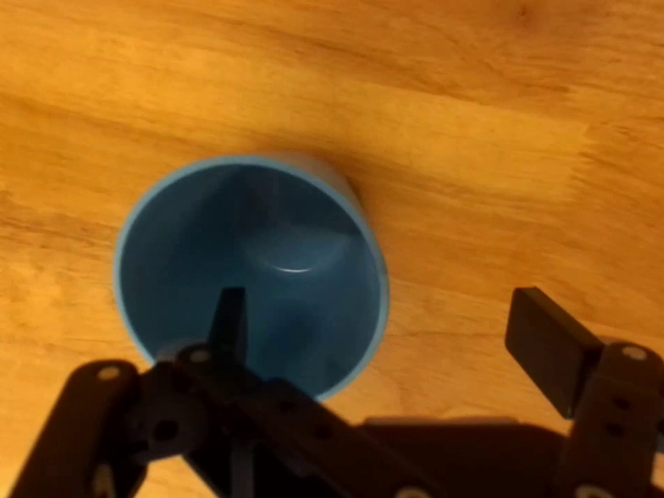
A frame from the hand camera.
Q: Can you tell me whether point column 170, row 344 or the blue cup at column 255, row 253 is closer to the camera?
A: Point column 170, row 344
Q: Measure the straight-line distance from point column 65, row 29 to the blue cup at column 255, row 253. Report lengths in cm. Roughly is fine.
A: Around 12 centimeters
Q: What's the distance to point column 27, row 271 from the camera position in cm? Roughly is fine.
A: Around 24 centimeters
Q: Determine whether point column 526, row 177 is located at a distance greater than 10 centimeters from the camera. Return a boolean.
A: True
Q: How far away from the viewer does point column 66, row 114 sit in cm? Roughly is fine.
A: Around 21 centimeters
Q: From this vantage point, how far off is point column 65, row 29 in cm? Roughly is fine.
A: Around 20 centimeters
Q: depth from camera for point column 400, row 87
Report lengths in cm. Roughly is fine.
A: Around 20 centimeters
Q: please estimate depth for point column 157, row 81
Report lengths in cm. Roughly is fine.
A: Around 20 centimeters
